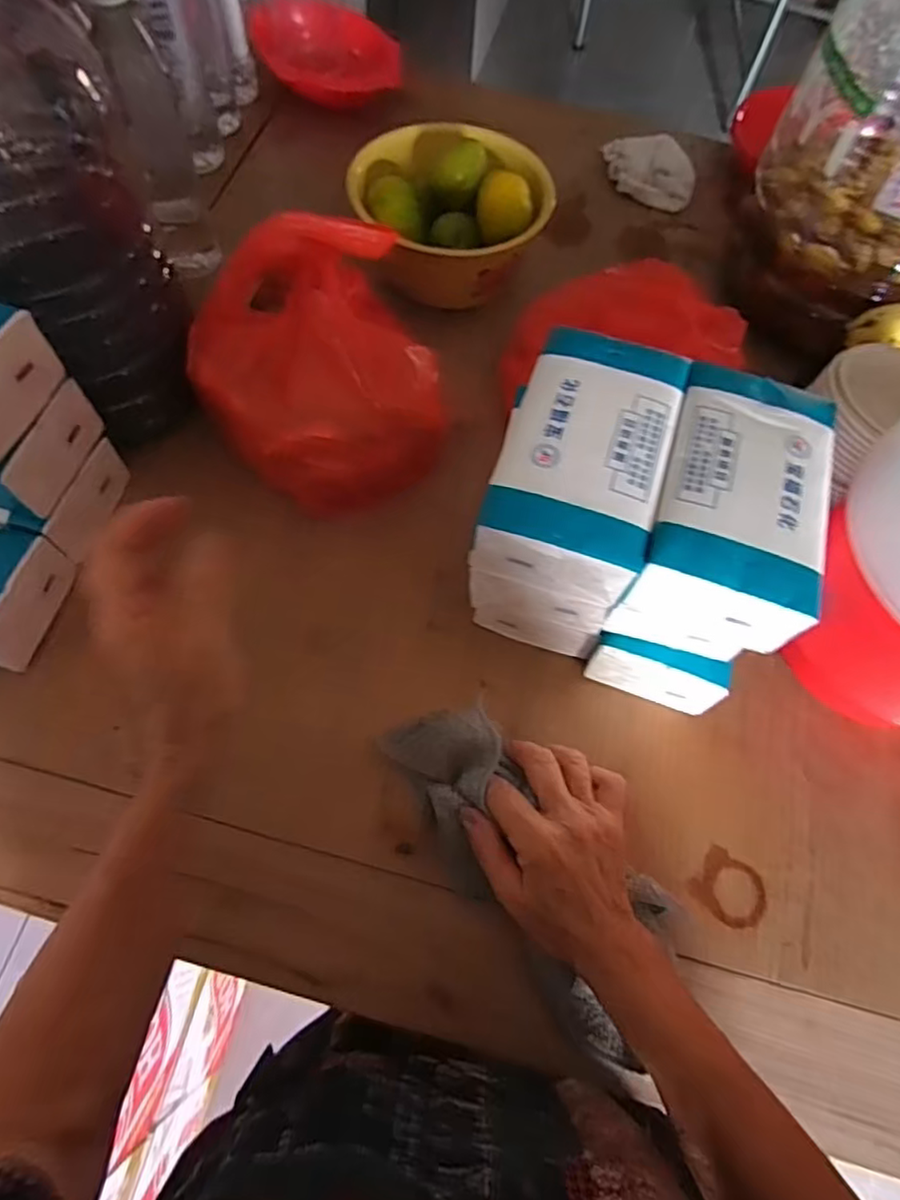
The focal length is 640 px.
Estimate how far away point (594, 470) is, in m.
0.353
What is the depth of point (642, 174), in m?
0.700
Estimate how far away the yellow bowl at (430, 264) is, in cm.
61.3
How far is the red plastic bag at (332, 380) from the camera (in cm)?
49.8
